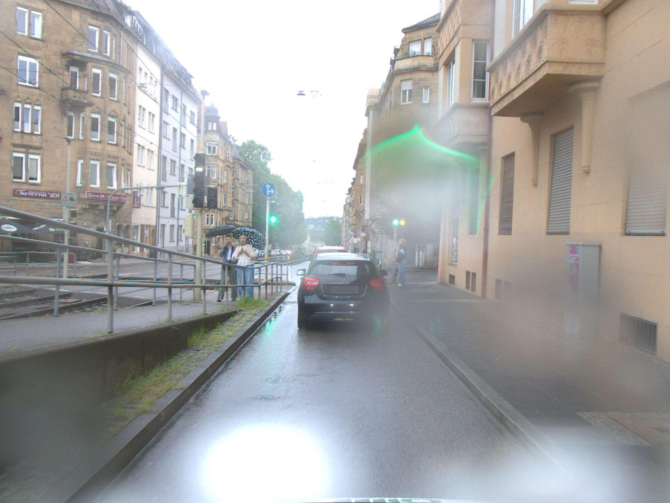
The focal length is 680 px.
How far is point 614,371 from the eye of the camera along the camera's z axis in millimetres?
8072

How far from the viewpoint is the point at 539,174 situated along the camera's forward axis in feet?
48.1

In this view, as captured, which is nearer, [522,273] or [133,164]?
[522,273]

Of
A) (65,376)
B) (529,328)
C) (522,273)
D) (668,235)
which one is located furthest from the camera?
(522,273)

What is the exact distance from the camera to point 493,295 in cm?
1862

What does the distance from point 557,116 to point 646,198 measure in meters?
4.33

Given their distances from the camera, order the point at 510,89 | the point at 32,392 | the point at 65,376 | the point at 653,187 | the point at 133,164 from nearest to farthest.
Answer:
the point at 32,392, the point at 65,376, the point at 653,187, the point at 510,89, the point at 133,164

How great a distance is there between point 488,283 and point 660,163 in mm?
10072

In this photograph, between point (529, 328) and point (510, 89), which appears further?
point (510, 89)

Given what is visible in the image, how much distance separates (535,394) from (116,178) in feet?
174

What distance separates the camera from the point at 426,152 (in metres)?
52.4

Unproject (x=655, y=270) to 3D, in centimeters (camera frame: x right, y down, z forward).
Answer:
(442, 24, 920)

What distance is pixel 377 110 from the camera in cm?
7107

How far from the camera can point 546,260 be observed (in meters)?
14.0

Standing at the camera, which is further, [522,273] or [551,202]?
[522,273]

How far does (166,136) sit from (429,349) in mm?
67350

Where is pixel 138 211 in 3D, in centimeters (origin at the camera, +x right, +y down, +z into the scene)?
(-1849, -360, 6408)

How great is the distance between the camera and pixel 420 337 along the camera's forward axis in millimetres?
11922

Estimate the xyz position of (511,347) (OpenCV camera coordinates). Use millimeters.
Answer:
(2673, 1383, 10197)

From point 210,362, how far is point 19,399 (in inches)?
169

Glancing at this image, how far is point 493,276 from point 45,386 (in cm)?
1536

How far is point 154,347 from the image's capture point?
744 cm

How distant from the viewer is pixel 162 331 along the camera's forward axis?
7.80 m
